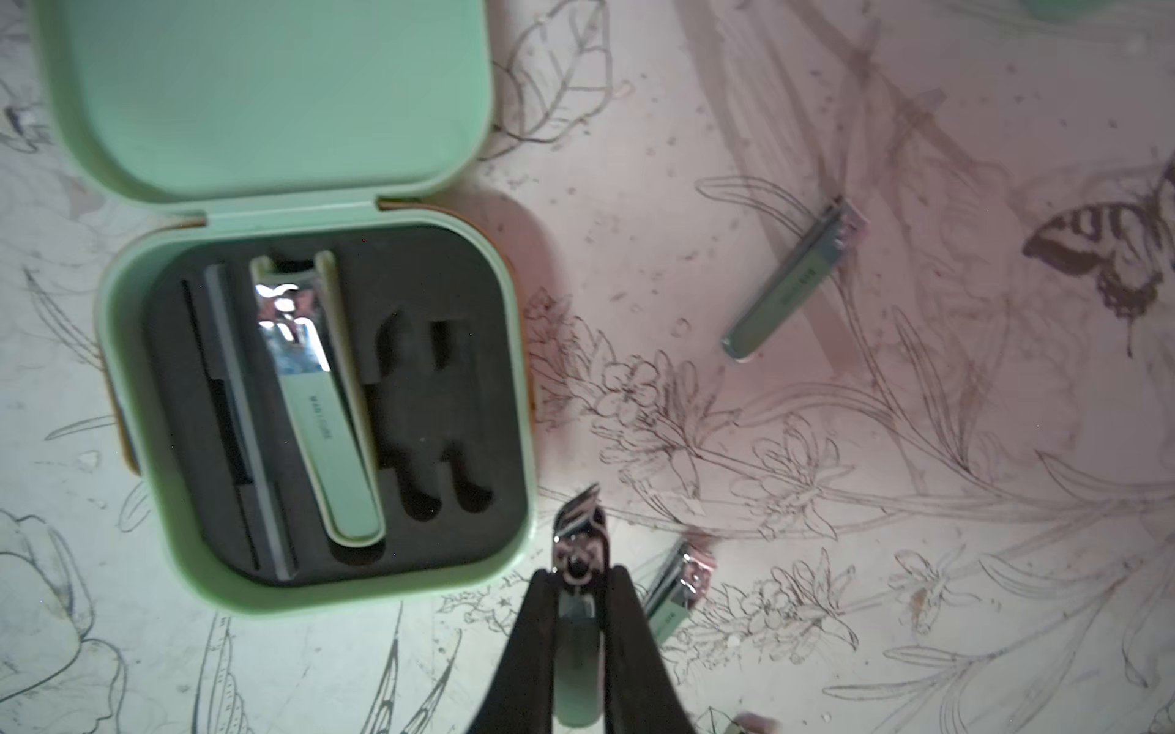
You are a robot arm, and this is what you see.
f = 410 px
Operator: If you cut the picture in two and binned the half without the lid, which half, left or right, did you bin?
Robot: right
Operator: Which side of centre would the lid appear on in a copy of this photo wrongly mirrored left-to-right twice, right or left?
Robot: left
